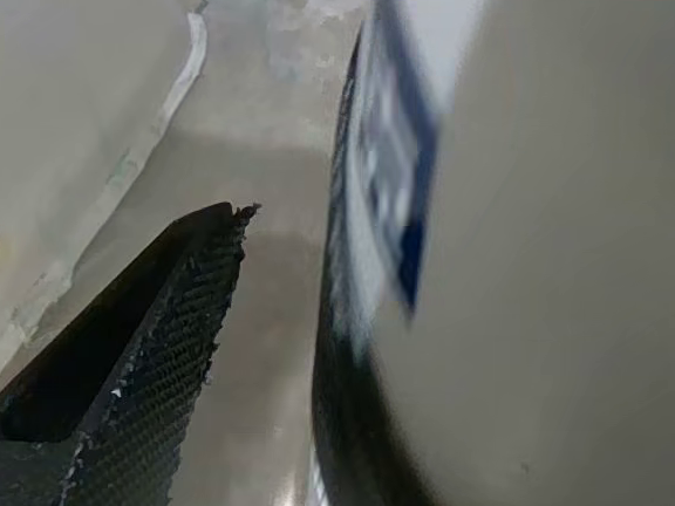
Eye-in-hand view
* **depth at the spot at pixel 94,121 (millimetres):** 270
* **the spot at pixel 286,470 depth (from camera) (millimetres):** 263
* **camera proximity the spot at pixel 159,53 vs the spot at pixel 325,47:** spot at pixel 159,53
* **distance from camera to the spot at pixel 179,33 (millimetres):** 306
